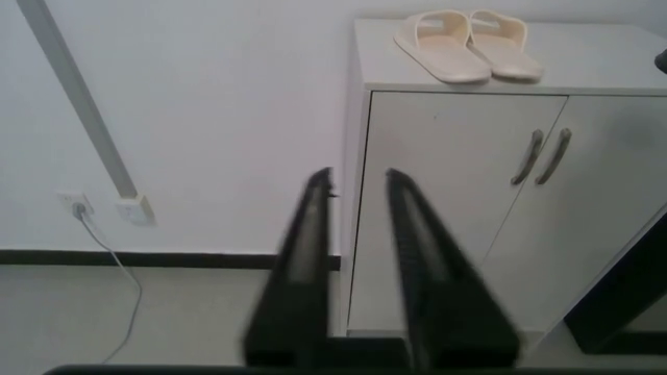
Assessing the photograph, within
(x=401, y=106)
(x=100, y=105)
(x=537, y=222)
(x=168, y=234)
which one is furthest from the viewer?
(x=168, y=234)

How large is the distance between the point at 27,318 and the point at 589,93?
146.8 cm

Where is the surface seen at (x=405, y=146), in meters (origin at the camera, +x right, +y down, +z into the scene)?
(0.114, -0.070, 0.501)

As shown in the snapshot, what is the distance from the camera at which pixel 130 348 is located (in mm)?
976

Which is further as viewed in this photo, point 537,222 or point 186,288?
point 186,288

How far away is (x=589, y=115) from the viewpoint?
479 mm

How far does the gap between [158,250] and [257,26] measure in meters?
0.788

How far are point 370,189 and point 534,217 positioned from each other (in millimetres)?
312

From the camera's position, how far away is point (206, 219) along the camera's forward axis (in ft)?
3.371

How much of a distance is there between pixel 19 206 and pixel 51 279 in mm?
270

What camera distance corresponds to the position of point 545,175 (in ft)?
1.752

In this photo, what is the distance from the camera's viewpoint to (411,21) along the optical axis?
506mm

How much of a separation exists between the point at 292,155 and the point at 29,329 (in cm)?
93.0

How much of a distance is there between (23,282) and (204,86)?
938 mm

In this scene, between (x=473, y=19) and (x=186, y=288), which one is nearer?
(x=473, y=19)

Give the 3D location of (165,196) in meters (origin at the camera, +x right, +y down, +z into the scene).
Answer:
(-0.460, 0.007, 0.966)

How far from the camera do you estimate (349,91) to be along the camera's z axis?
2.335 ft

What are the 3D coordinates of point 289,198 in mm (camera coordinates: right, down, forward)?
(-111, 13, 976)

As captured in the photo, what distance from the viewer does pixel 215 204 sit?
3.247ft

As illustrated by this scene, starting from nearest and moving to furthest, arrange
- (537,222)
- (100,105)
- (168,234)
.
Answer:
(537,222) < (100,105) < (168,234)

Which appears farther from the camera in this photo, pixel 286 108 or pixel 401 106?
pixel 286 108

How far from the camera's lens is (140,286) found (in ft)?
3.621

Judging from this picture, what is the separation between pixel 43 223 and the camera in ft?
3.382
